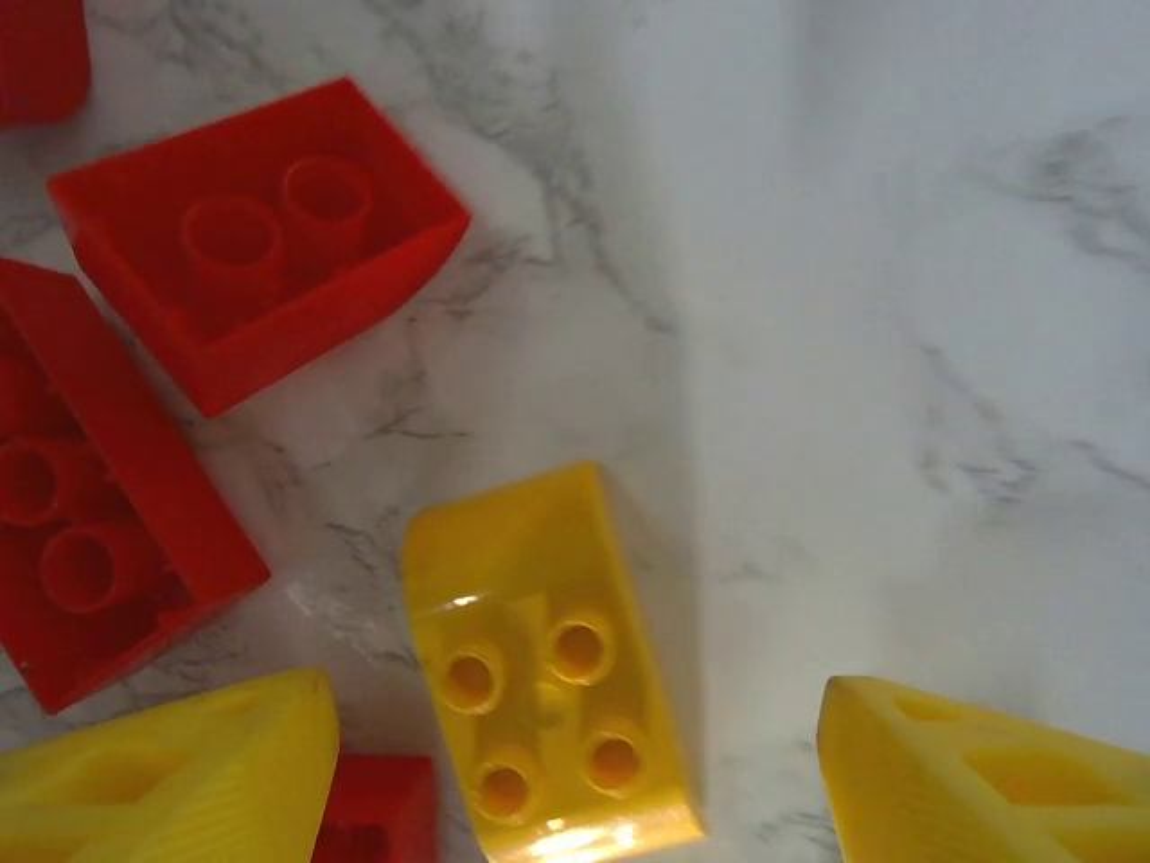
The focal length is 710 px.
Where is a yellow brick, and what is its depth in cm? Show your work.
Pixel: (541, 667)
Opposite edges: (435, 713), (652, 646)
Apparent size = √((652 − 435)² + (713 − 646)²) = 227 px
Physical size ≈ 3.2 cm
Distance = focal length × physical size ÷ apparent size = 710 × 3.2 ÷ 227 = 10.0 cm
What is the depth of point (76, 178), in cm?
9.1
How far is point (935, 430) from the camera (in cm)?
11.3
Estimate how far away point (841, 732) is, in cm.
8.7
